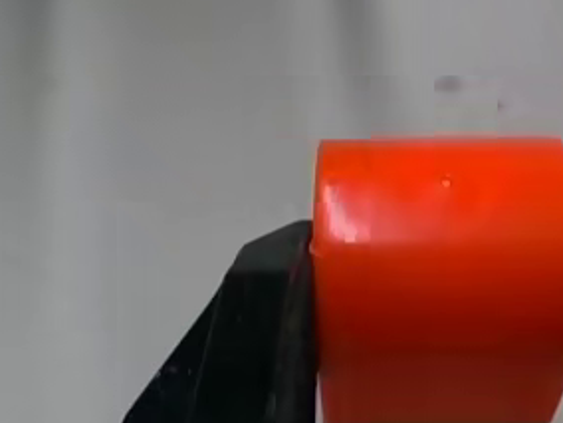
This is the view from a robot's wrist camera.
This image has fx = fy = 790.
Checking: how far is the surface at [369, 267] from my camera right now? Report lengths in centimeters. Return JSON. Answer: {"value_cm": 8.3}
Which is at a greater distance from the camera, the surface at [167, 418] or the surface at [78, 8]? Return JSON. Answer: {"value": "surface at [78, 8]"}
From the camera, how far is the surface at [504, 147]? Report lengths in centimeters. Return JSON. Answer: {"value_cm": 8.9}
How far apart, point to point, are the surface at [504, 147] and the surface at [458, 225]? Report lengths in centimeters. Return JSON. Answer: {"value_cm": 1.3}
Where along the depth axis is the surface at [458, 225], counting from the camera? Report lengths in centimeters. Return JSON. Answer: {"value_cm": 8.3}
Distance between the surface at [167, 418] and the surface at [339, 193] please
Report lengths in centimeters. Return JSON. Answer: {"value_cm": 3.1}
